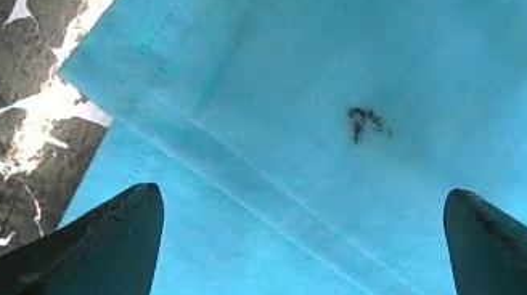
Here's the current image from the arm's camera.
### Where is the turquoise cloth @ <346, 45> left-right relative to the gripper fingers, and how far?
Right by 11 mm.

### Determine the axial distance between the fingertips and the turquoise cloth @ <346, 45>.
Roughly 39 mm.

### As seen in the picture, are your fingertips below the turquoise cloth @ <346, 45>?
Yes.

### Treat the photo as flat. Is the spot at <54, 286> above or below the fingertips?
Below.

